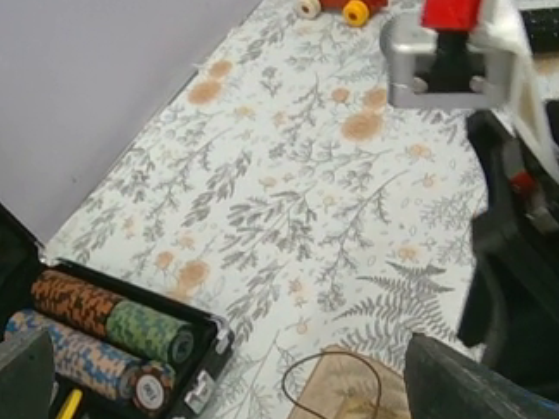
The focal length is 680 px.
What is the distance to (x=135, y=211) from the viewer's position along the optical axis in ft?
2.255

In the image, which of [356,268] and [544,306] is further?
[356,268]

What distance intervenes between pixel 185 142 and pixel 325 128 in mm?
154

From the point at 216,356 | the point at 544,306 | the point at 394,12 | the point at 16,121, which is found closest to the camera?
the point at 544,306

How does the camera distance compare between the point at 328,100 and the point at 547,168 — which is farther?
the point at 328,100

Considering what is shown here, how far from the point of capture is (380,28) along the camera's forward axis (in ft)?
2.535

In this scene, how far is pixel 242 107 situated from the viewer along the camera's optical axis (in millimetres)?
749

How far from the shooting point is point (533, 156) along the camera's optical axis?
24.7 centimetres

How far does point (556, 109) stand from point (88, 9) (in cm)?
54.5

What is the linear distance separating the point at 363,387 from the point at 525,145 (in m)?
0.291

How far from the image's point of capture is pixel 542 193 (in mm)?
239

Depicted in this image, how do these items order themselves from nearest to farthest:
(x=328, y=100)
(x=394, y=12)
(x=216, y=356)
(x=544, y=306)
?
(x=544, y=306) < (x=216, y=356) < (x=328, y=100) < (x=394, y=12)

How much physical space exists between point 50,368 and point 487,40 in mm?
167

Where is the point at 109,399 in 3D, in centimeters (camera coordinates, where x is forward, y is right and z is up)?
(51.4, -13.4, -14.9)

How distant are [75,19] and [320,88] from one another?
0.852 feet

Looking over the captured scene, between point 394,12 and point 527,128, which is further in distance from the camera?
point 394,12

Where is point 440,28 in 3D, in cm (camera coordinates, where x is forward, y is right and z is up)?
(22.7, 5.2, 5.8)

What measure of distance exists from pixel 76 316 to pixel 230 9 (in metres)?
0.464

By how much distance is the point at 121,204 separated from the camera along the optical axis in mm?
701

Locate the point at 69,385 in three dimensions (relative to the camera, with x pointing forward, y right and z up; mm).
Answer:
(536, -172, -144)

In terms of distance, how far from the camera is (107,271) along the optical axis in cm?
64.4

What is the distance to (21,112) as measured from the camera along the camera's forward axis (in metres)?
0.654

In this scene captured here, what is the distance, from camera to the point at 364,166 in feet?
2.117
